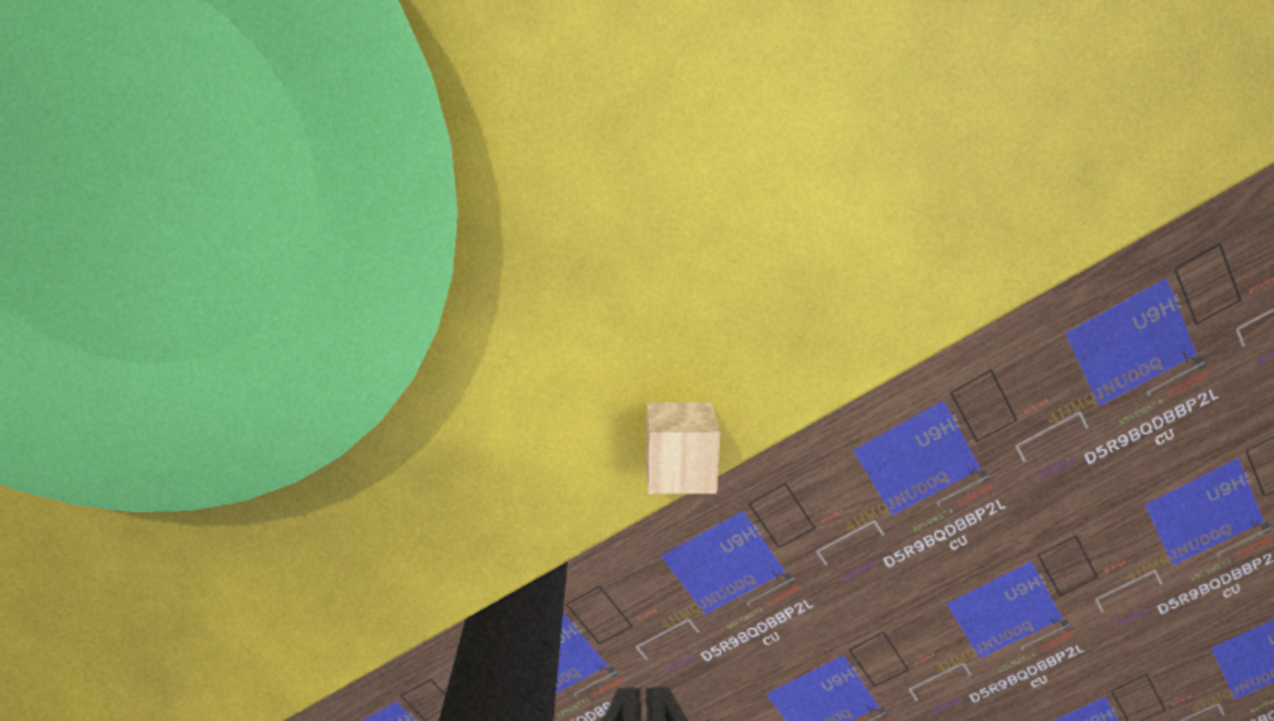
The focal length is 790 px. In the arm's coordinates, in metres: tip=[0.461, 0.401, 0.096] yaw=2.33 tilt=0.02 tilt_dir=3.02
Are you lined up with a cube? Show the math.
Cube: at (682, 448)
Going straight down, the gripper lands at: (630, 393)
Gap right in the image ≈ 0.017 m
Gap up in the image ≈ -0.010 m
Image right, in the arm's axes = (cos(yaw), sin(yaw)) = (cos(2.33), sin(2.33)) = (-0.688, 0.725)
Image up, in the arm's axes = (-sin(yaw), cos(yaw)) = (-0.725, -0.688)
Move = gap right × image right + gap up × image up = 0.017 × (-0.688, 0.725) + (-0.010) × (-0.725, -0.688) = (-0.004, 0.019) m
New position = tip + move = (0.461, 0.401) + (-0.004, 0.019) = (0.457, 0.420) m
Length of the move = √((-0.004)² + 0.019²) = 0.019 m
Lined up (within 0.02 m)? 0.019 < 0.02, so yes
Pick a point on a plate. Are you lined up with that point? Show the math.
Plate: at (211, 242)
Going straight down, the gripper lands at: (630, 393)
Gap right in the image ≈ -0.129 m
Gap up in the image ≈ 0.057 m
Image right, in the arm's axes = (cos(yaw), sin(yaw)) = (cos(2.33), sin(2.33)) = (-0.688, 0.725)
Image up, in the arm's axes = (-sin(yaw), cos(yaw)) = (-0.725, -0.688)
Move = gap right × image right + gap up × image up = -0.129 × (-0.688, 0.725) + 0.057 × (-0.725, -0.688) = (0.047, -0.133) m
New position = tip + move = (0.461, 0.401) + (0.047, -0.133) = (0.508, 0.268) m
Length of the move = √(0.047² + (-0.133)²) = 0.141 m
Lined up (within 0.02 m)? 0.141 ≥ 0.02, so no
